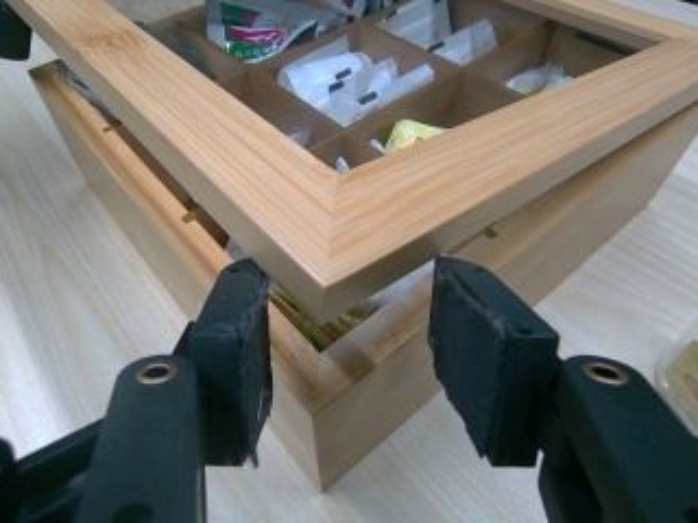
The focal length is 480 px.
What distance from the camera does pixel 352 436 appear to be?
0.151 m

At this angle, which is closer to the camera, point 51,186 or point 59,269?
point 59,269

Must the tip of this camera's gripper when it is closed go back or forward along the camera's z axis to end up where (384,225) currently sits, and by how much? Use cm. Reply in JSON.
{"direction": "back", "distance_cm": 1.9}

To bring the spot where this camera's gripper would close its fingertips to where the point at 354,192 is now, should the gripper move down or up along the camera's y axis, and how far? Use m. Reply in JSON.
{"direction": "up", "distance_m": 0.021}

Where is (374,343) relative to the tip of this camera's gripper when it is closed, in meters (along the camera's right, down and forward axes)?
(0.007, 0.015, 0.014)

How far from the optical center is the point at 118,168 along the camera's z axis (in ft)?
0.566

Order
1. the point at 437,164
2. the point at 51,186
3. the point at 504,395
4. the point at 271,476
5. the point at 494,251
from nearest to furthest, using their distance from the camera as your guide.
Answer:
the point at 504,395 < the point at 437,164 < the point at 494,251 < the point at 271,476 < the point at 51,186

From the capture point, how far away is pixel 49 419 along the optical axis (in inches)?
7.30

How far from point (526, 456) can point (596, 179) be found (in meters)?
0.129

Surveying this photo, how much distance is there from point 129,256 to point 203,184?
16.2 centimetres

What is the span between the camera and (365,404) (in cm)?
13.8

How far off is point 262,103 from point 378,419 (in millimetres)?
149

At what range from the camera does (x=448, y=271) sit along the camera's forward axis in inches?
3.66

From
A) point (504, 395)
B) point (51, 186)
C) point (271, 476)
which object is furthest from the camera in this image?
point (51, 186)

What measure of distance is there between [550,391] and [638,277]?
0.197m

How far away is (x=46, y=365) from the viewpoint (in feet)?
0.659

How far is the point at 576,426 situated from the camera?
0.064 metres

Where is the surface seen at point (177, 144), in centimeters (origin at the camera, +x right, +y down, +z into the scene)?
(-4.1, -2.8, 10.9)

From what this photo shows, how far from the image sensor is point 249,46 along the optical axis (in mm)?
250

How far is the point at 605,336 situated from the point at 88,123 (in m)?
0.241

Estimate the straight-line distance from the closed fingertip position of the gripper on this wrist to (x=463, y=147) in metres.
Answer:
0.048

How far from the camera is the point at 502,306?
7.9 cm

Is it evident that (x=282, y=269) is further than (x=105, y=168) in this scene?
No

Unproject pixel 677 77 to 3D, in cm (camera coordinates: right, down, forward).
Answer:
(11.9, -6.8, 18.3)

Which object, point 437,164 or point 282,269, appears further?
point 437,164

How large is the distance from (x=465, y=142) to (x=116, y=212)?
0.177 metres

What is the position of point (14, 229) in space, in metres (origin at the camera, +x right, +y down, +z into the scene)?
(-0.191, -0.018, 0.253)
